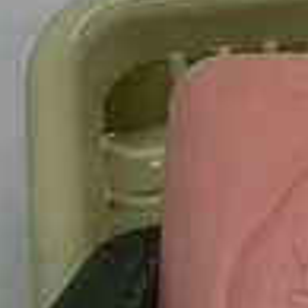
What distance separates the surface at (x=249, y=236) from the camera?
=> 7.9 centimeters.
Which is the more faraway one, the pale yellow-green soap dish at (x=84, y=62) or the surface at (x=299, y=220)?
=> The pale yellow-green soap dish at (x=84, y=62).
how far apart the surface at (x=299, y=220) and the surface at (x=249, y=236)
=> 0.6 centimeters.
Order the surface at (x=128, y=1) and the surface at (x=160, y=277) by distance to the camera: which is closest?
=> The surface at (x=160, y=277).
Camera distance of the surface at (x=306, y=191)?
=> 8.0 centimeters.
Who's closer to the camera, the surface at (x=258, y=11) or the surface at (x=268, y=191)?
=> The surface at (x=268, y=191).
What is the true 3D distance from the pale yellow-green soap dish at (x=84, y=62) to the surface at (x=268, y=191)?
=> 5.2 centimeters.
